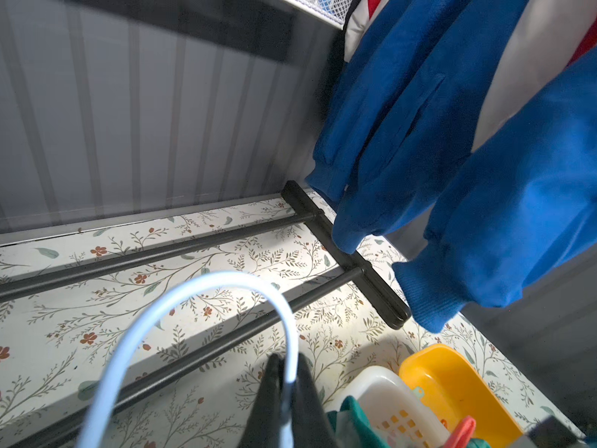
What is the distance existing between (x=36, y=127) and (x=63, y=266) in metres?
0.169

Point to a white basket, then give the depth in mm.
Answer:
(384, 388), 285 mm

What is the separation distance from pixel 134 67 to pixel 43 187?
0.678 feet

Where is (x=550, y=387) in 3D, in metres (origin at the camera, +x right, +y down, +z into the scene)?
(0.532, 0.325, 0.564)

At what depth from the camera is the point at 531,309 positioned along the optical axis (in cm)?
56.2

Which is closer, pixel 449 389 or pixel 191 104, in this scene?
pixel 191 104

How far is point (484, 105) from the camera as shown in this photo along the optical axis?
22.5 centimetres

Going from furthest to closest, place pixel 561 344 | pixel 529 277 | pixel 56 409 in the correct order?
pixel 561 344 > pixel 56 409 > pixel 529 277

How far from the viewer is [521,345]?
1.919ft

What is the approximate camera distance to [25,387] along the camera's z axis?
0.235 metres

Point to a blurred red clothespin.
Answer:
(463, 430)

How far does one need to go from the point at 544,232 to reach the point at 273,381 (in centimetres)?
16.7

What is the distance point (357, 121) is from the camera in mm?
339

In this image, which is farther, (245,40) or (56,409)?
(245,40)

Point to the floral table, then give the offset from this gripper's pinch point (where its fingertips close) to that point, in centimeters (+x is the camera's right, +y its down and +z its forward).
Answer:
[43, 341], offset (-28.0, 7.2, 16.8)

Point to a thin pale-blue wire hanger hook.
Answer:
(221, 280)

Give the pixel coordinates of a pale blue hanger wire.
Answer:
[198, 281]

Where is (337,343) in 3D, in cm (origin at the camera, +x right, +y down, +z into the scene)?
(6.3, 18.3, 41.5)

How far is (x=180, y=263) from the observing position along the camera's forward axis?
39.7 cm

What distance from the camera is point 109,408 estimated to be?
0.061 m

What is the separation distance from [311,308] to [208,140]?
13.29 inches

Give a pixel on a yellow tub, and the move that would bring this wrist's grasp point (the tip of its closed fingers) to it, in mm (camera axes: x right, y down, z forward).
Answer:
[458, 380], offset (259, 184, 321)

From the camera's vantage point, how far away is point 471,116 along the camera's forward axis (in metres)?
0.239
